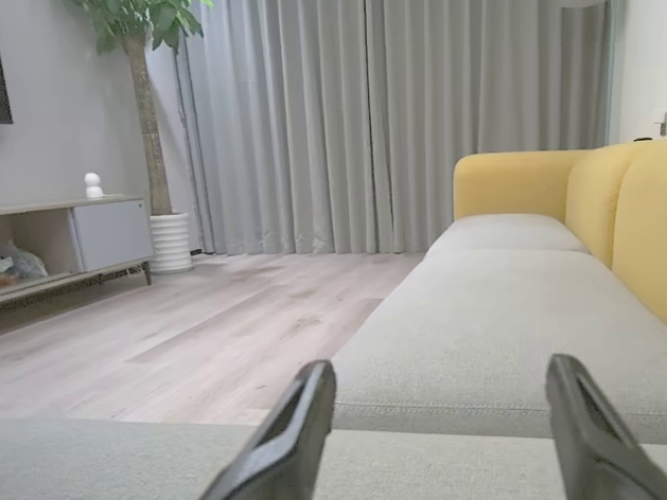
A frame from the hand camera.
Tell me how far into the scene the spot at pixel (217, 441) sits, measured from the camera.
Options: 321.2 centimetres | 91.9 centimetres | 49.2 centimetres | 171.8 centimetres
49.2 centimetres
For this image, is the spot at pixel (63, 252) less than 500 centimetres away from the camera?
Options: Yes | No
Yes
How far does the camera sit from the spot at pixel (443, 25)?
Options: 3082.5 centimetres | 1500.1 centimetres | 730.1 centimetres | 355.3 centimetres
355.3 centimetres
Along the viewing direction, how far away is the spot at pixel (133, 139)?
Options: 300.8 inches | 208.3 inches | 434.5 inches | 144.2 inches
144.2 inches
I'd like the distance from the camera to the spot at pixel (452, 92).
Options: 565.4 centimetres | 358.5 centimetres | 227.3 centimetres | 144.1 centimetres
358.5 centimetres
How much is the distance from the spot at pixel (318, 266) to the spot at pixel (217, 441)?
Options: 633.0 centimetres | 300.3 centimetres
300.3 centimetres
